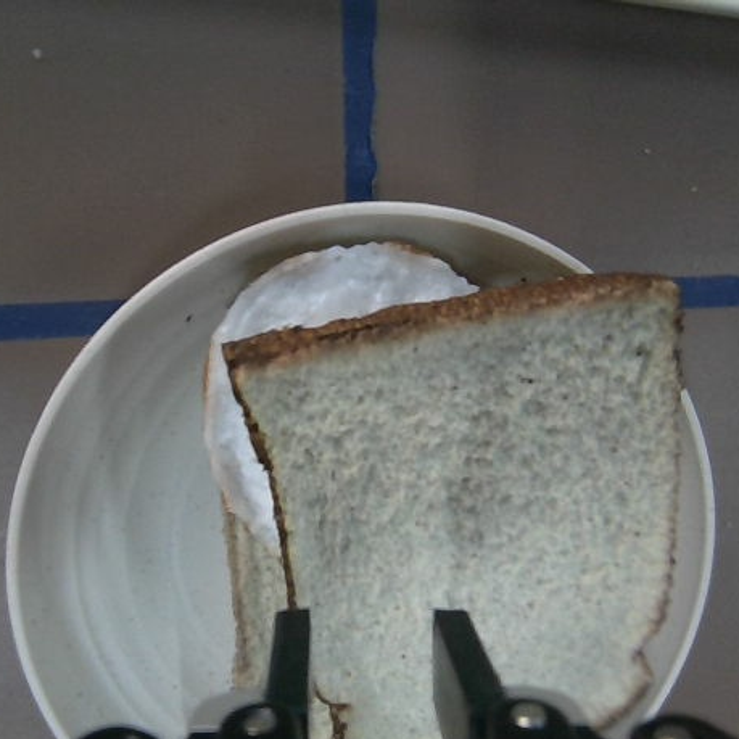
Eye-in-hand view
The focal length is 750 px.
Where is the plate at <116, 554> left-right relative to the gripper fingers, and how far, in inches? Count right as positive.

-2.7

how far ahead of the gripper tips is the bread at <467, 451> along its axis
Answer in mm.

28

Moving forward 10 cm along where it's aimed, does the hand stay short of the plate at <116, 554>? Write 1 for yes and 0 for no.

0

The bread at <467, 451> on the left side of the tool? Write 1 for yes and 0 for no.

0

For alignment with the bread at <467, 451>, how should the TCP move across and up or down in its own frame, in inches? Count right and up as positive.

1.0, 1.5

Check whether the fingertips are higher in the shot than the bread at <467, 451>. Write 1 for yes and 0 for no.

0

